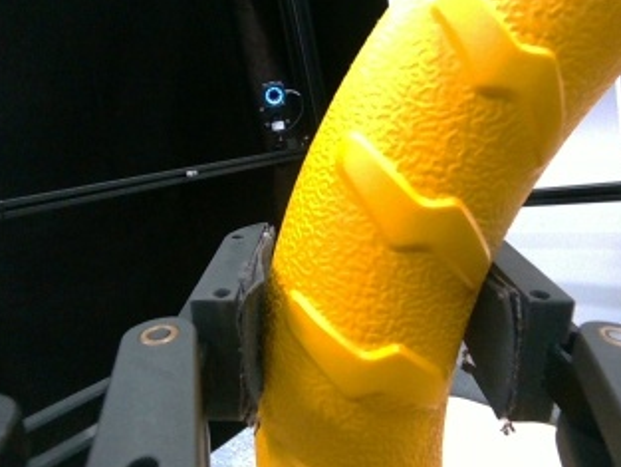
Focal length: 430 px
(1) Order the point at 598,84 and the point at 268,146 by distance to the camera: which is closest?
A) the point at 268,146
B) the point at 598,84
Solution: B)
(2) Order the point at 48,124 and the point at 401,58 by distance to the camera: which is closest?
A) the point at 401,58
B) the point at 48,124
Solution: A)
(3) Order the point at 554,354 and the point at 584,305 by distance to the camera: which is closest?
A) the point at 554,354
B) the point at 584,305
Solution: A)
